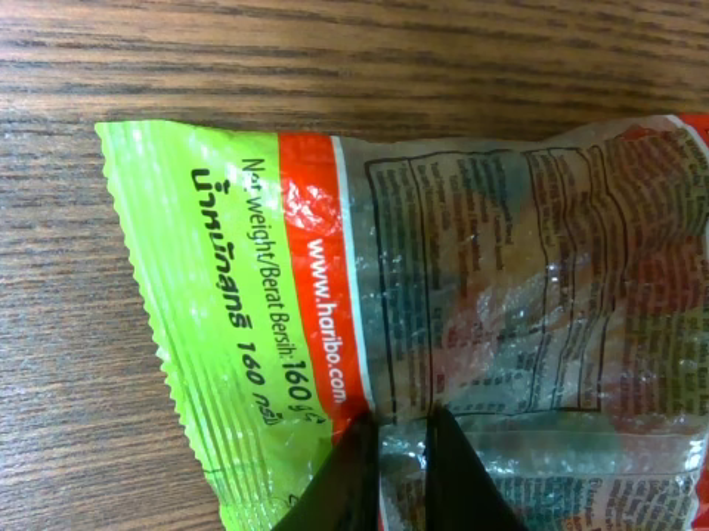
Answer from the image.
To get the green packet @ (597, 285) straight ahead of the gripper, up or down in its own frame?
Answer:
Up.
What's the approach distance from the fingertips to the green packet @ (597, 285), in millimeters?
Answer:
6 mm.
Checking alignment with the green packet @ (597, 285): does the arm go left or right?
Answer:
Right.
